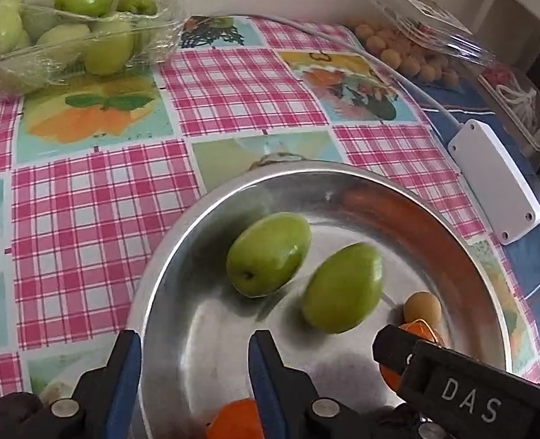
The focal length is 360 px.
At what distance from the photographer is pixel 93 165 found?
21.8 centimetres

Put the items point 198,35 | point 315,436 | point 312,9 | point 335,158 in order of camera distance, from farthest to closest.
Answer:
point 312,9, point 198,35, point 335,158, point 315,436

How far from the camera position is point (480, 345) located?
0.681 ft

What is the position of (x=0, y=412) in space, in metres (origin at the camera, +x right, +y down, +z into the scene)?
(-0.119, 0.089, 0.114)

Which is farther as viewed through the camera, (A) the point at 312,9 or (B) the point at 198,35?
(A) the point at 312,9

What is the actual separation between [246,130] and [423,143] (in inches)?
7.17

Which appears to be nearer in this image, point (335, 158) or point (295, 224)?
point (295, 224)

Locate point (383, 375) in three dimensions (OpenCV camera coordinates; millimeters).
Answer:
(62, 77, 169)

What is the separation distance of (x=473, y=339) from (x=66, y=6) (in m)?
0.40

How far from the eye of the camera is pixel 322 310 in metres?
0.18

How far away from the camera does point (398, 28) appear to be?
1.100 ft

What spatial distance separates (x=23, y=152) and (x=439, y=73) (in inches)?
18.75

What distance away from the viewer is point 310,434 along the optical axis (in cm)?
6.9

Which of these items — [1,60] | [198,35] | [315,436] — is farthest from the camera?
[198,35]

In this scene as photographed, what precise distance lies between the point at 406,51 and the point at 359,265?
366 millimetres

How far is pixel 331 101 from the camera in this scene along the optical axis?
1.036 ft

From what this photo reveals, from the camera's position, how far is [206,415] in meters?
0.16

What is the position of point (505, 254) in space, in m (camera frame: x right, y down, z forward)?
(0.228, 0.027, 0.291)

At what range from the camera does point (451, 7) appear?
46.5cm

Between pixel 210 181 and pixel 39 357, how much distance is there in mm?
152

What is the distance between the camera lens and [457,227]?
0.28 m

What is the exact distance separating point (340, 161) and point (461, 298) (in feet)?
0.45

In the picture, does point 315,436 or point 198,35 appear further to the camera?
point 198,35
